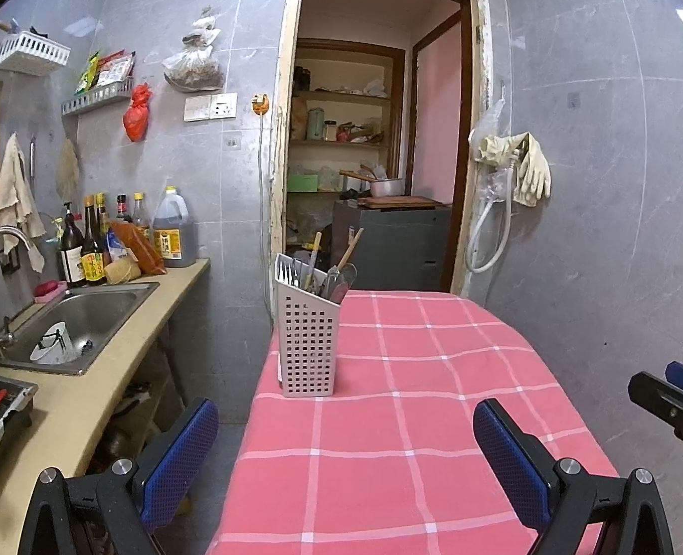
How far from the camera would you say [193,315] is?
3.340 feet

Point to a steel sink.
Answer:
(79, 323)

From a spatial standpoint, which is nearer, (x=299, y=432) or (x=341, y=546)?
(x=341, y=546)

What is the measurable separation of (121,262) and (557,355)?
133.9cm

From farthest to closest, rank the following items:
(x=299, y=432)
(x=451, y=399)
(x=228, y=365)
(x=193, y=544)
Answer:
1. (x=228, y=365)
2. (x=193, y=544)
3. (x=451, y=399)
4. (x=299, y=432)

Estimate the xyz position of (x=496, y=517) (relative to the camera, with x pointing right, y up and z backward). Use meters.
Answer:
(0.145, -0.217, -0.193)

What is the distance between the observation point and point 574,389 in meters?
0.677

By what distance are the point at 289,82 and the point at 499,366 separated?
0.972 meters

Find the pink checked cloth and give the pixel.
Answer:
(401, 439)

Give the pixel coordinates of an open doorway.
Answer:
[375, 164]

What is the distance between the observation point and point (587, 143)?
2.040 feet

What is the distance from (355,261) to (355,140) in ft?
3.866

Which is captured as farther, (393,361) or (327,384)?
(393,361)

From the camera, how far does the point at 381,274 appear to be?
1.511 m

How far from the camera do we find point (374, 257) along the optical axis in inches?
58.07

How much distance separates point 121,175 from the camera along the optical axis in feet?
2.663

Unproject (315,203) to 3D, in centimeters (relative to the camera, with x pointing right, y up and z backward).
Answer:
(-18.9, 54.4, -222.3)

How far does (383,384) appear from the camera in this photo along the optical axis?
1.385 feet

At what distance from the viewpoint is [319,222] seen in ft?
7.298

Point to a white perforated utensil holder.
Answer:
(307, 344)

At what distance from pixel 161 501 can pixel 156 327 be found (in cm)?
56.3
